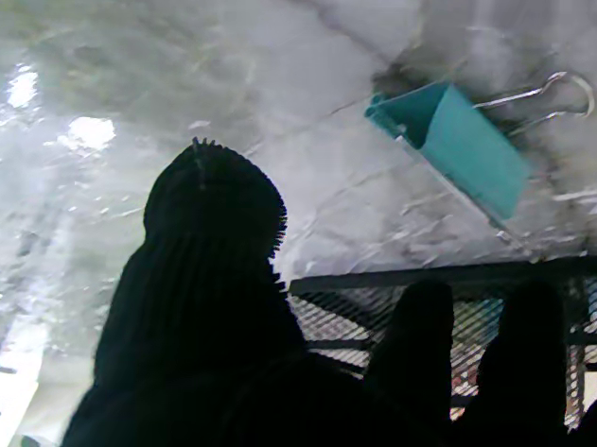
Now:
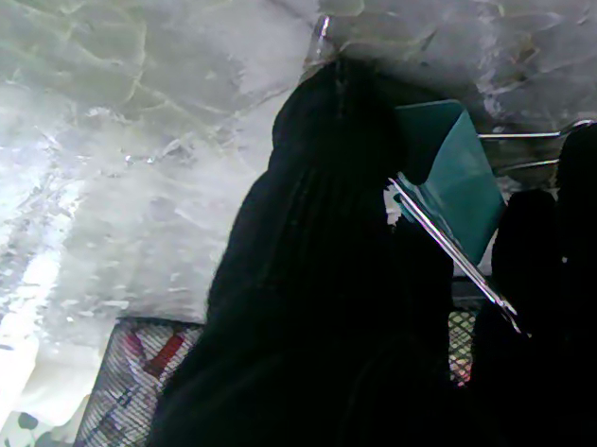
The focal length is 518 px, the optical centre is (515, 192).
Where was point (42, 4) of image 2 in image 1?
[185, 44]
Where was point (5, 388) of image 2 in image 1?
[7, 412]
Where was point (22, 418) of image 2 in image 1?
[24, 441]
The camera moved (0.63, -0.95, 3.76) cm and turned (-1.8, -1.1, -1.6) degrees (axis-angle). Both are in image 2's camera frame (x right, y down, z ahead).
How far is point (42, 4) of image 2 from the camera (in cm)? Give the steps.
Same point in image 1: (185, 44)
Lens distortion: too large to triangulate
Depth ≈ 9.2 cm
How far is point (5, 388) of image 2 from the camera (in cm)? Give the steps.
Same point in image 1: (7, 412)
Lens distortion: too large to triangulate
Depth ≈ 102.4 cm
